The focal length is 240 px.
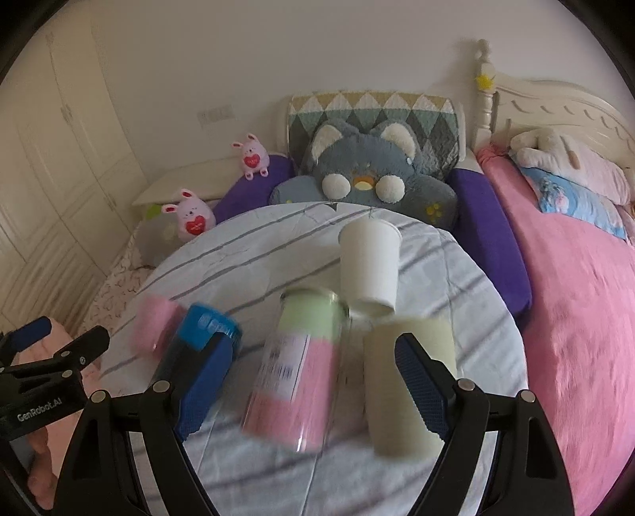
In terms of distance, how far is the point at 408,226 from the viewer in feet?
1.099

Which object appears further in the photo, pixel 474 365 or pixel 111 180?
pixel 111 180

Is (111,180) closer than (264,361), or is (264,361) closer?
(264,361)

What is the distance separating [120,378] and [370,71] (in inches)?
47.38

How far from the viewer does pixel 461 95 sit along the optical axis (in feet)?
2.203

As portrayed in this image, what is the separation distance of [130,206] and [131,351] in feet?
6.066

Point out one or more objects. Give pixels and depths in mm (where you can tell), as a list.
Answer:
- green-and-pink tumbler [298,364]: 171 mm
- striped white cloth [245,262]: 337 mm
- pink cup [152,327]: 226 mm
- pink bed [576,278]
- grey cat cushion [364,170]: 737 mm
- white paper cup [371,270]: 226 mm

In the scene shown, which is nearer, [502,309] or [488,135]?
[502,309]

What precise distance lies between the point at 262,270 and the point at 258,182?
57.9 centimetres

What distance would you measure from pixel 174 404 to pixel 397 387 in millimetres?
138

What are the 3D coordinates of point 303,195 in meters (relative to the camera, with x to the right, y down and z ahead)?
(-0.030, -0.259, 0.800)

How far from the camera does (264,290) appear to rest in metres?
0.300

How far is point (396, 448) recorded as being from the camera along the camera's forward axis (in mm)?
127

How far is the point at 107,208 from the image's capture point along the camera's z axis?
4.292ft

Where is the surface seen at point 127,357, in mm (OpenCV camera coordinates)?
(-259, 120, 256)

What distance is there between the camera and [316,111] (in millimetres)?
808

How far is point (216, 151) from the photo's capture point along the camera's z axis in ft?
4.192

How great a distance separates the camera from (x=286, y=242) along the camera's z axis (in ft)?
1.150
